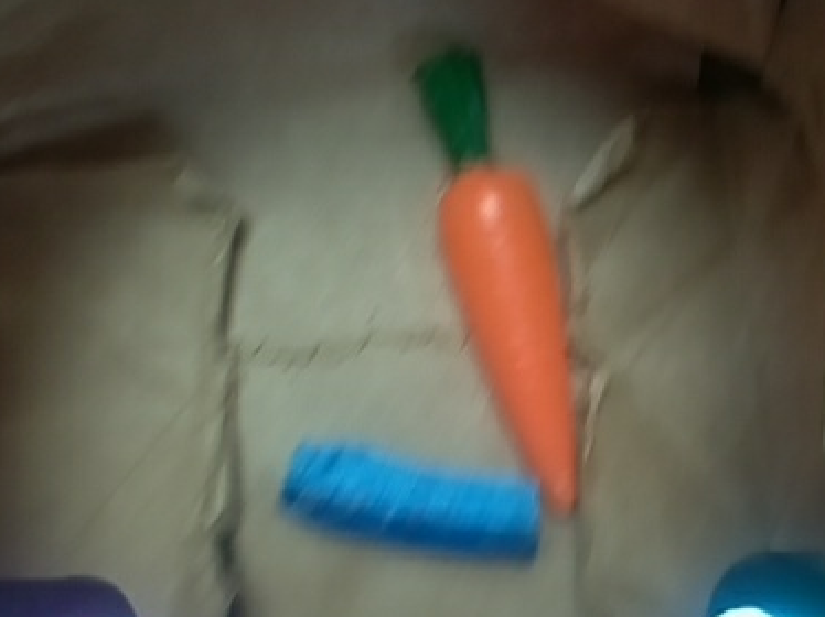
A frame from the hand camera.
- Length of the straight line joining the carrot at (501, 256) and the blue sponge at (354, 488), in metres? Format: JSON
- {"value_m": 0.072}
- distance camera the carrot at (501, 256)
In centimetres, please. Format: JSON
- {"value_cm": 19.2}
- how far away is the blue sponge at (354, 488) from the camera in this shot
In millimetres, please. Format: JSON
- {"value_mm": 188}
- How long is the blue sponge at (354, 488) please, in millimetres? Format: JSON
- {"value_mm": 66}
